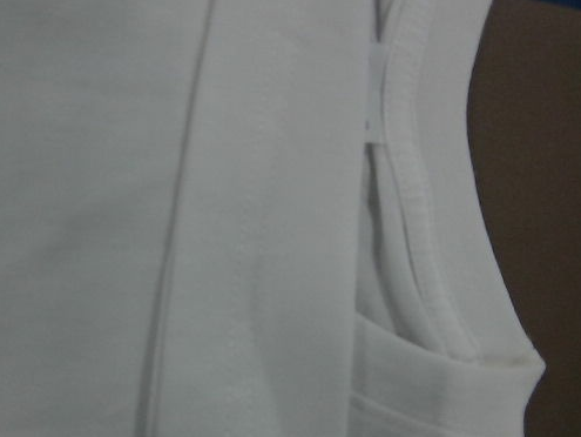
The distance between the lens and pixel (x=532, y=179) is 0.173 meters.
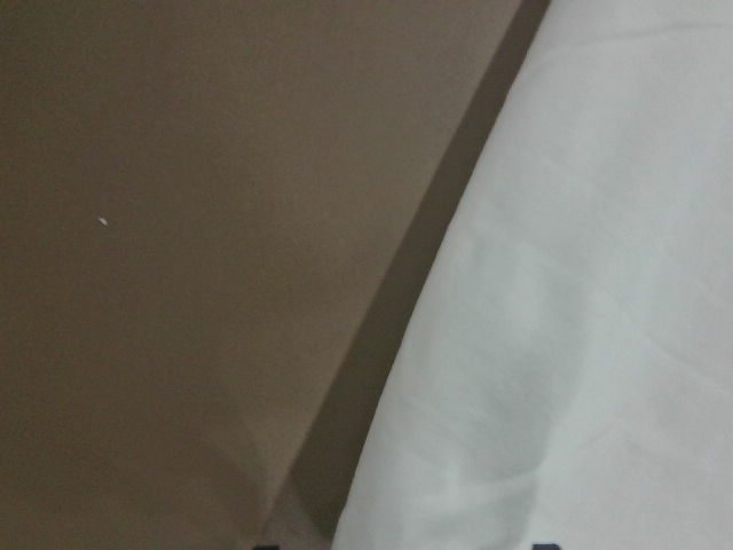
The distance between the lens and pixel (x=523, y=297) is 0.171 meters.
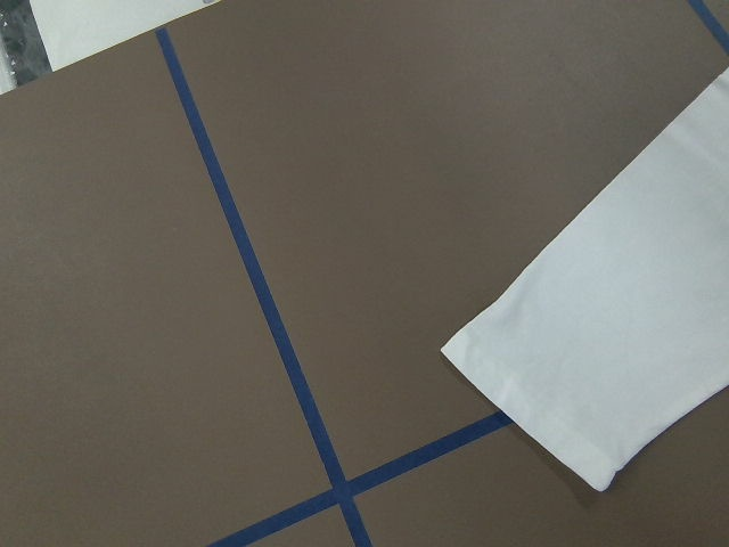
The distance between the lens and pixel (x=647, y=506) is 0.329 meters.
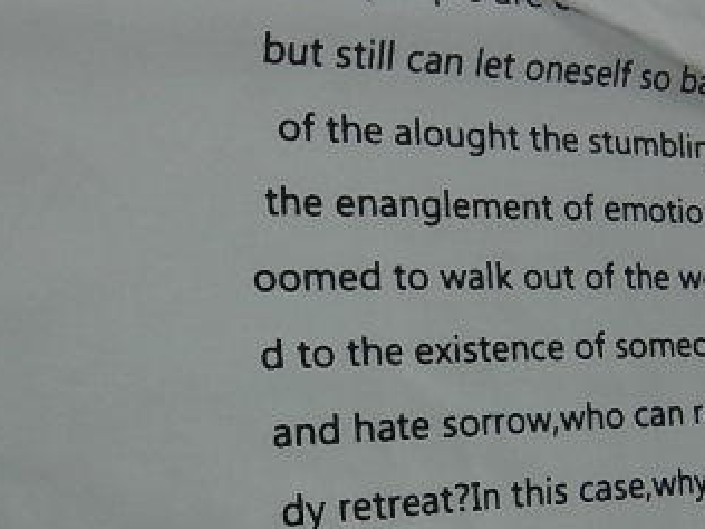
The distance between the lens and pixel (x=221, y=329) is 0.293 meters.
